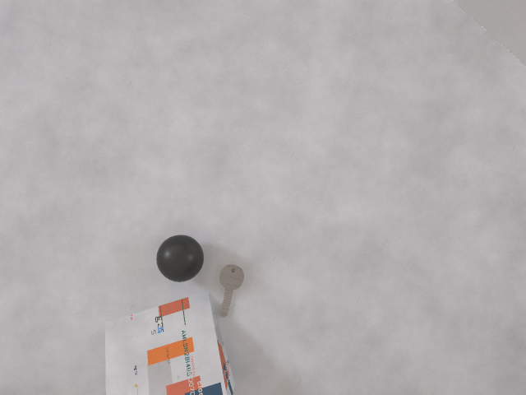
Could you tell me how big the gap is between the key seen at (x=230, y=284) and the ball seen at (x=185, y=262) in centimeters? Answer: approximately 2.1 centimetres
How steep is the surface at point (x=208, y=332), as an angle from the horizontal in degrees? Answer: approximately 35°
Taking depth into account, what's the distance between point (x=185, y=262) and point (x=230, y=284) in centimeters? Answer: approximately 5.8 centimetres
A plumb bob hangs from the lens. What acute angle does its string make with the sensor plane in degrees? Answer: approximately 87°
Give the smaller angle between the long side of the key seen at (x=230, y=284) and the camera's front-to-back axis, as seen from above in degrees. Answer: approximately 13°
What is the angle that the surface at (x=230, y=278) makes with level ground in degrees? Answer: approximately 0°
